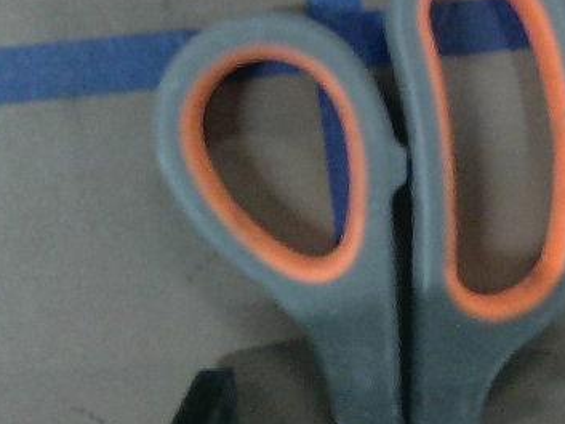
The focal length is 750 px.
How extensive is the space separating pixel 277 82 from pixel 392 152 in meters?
0.025

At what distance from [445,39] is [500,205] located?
0.034 meters

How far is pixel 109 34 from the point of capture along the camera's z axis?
14.2cm

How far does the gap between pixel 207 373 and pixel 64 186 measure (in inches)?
1.75

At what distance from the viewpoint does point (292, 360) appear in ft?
0.496

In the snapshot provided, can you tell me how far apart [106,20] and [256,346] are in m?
0.068

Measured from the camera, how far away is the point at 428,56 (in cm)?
13.2

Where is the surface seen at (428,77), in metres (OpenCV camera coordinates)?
(0.026, -0.024, 0.132)

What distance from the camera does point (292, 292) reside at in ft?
0.456

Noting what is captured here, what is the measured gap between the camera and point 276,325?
150 millimetres

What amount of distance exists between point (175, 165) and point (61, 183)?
24 mm

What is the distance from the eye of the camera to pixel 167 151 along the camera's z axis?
140 millimetres

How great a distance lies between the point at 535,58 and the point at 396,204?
0.125 ft

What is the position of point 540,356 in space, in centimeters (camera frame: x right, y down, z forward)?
(5.2, 2.9, 14.7)

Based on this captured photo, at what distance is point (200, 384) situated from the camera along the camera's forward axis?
0.135 meters

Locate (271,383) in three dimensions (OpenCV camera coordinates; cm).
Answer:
(-0.2, 3.4, 15.2)

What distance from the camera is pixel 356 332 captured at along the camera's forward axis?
0.455 ft

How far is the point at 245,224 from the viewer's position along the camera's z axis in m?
0.141
